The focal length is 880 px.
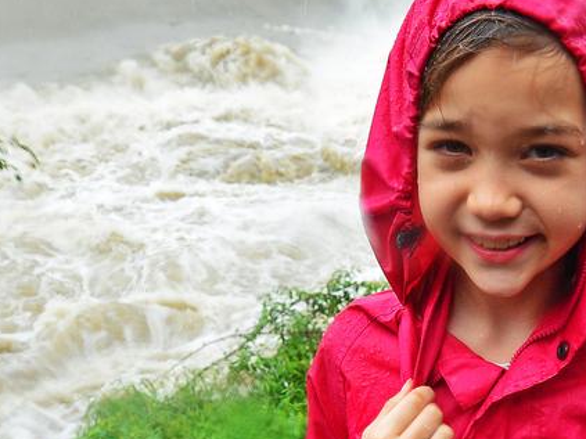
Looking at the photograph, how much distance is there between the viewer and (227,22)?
1562 cm

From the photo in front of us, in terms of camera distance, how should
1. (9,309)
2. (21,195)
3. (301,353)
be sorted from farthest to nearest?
(21,195) → (9,309) → (301,353)

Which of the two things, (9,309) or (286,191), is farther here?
(286,191)

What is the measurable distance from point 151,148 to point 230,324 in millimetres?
4151

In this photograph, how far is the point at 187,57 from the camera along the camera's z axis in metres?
13.6

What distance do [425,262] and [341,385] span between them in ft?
0.66

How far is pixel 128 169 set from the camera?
10788 millimetres

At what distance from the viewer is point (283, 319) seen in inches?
244

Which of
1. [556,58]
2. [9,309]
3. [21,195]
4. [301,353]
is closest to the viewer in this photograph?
[556,58]

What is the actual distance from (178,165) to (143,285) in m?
2.85

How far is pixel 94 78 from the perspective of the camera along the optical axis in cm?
1357

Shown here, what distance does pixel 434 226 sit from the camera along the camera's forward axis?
101cm

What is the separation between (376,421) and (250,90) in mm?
12297

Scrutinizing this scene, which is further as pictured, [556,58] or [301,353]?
[301,353]

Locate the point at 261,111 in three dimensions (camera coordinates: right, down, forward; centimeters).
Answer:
(-40, -151, 1241)

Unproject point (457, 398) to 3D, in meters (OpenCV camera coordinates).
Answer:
(0.21, 0.22, 1.08)

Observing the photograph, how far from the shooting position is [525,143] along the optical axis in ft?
3.08

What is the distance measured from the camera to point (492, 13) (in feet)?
3.04

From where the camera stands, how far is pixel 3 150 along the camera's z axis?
35.3 feet

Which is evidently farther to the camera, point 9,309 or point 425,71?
point 9,309

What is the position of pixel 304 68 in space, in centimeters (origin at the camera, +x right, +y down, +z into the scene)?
(21, -234, 1368)

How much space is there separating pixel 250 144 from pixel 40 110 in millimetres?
3181

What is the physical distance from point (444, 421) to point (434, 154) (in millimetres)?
340
